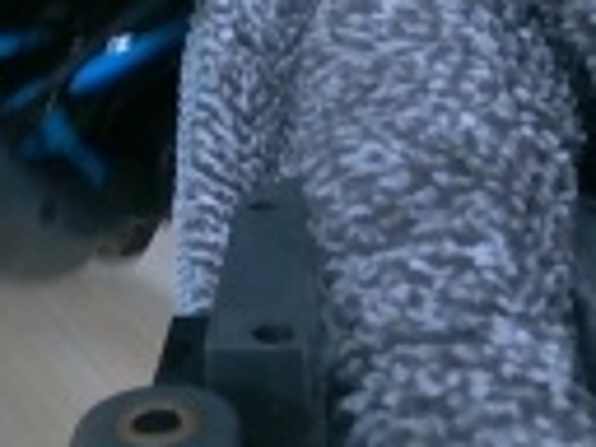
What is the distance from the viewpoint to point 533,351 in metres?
0.08

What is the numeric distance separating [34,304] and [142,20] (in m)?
0.13

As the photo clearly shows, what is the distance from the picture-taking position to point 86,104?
0.14 meters

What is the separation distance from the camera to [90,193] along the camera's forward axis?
14.6 cm

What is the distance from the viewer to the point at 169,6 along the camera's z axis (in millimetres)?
147

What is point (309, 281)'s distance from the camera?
3.22 inches

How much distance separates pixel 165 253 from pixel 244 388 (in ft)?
0.61

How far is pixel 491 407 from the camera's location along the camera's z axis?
72 mm

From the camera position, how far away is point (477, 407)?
7.2 centimetres

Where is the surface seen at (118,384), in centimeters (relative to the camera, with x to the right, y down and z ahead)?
(-4.2, 3.7, 24.0)

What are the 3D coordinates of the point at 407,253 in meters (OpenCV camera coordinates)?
(0.009, 0.002, 0.082)

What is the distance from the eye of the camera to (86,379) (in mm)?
243

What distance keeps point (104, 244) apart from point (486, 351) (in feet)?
0.28

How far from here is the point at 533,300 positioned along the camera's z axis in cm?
8.0

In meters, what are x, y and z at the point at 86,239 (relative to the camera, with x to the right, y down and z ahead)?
(-0.030, 0.002, 0.147)

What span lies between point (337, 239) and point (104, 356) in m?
0.17

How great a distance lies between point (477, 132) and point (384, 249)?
0.01 m
